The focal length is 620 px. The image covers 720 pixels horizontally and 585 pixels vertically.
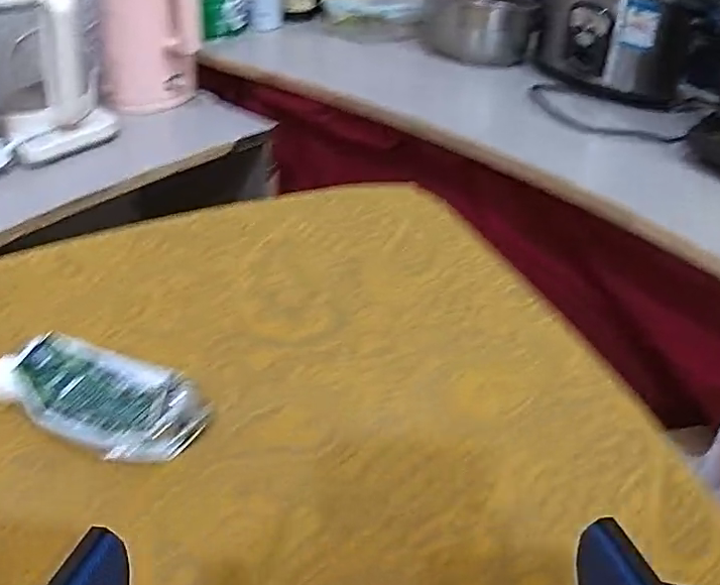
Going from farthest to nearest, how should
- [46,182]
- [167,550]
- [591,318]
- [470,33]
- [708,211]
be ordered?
[470,33] → [591,318] → [46,182] → [708,211] → [167,550]

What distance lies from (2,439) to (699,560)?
42.1 centimetres

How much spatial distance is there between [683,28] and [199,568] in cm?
90.8

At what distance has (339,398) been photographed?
1.237 feet

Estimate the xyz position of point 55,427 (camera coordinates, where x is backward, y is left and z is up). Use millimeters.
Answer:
(-315, 172, -73)

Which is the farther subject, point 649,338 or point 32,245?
point 649,338

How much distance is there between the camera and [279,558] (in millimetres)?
286

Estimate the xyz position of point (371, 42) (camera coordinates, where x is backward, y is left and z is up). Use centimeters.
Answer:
(-97.0, -2.0, 41.4)

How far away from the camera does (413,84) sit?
80.2cm

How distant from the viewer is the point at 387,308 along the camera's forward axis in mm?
455

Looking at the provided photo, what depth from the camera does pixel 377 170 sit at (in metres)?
0.818

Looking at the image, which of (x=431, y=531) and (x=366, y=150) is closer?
(x=431, y=531)

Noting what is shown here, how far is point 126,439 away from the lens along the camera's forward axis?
0.309 meters

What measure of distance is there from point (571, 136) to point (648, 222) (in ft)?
0.633

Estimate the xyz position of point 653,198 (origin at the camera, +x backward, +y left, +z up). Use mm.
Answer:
(-587, -303, 103)

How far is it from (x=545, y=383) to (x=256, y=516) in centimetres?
21.1

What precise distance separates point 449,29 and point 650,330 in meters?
0.536

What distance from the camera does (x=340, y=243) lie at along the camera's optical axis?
1.703 feet

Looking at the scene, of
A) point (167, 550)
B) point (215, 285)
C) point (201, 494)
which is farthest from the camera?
point (215, 285)

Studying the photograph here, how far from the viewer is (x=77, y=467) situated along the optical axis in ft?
1.046

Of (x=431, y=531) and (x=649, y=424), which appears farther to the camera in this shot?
(x=649, y=424)

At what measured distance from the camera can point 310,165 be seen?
913 millimetres

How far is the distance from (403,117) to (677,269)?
0.347 m
